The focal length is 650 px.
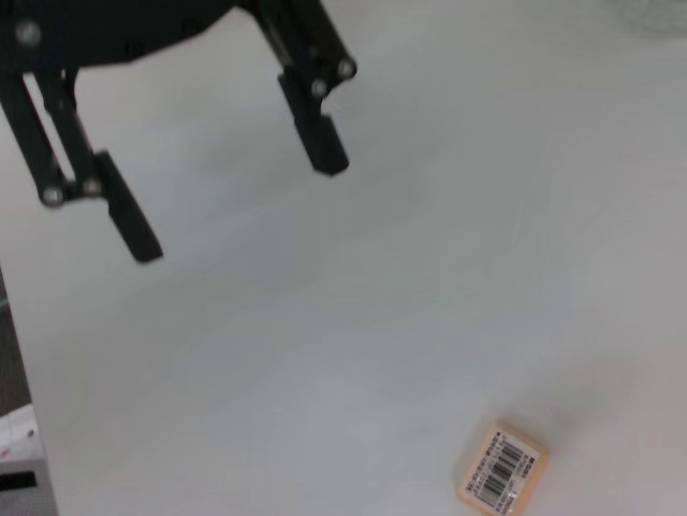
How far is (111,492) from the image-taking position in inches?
10.63

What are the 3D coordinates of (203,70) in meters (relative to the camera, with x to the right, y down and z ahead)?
(-0.070, -0.090, 0.313)

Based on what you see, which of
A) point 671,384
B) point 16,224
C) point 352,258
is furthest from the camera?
point 16,224

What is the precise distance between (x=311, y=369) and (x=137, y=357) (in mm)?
78

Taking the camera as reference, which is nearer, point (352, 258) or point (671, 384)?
point (671, 384)

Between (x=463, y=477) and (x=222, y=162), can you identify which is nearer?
(x=463, y=477)

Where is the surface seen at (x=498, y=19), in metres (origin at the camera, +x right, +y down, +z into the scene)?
(0.064, -0.104, 0.285)

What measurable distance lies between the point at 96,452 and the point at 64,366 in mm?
41

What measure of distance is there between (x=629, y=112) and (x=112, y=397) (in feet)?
0.803

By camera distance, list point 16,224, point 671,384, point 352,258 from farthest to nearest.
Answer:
point 16,224 → point 352,258 → point 671,384

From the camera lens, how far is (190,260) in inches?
11.33

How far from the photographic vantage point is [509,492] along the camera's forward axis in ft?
0.779

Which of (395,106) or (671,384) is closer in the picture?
(671,384)

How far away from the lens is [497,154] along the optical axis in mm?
270

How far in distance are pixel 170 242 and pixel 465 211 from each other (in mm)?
131

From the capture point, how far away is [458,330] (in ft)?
0.842

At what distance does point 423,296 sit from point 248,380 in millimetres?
80

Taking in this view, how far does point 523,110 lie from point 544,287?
0.076 metres

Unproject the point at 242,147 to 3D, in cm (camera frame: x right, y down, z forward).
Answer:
(-5.0, -5.1, 29.7)

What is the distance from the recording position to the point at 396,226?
0.272m

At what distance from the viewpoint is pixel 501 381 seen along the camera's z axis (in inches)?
9.80

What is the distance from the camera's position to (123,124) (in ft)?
1.030

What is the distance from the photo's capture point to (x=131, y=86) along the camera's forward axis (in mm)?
319
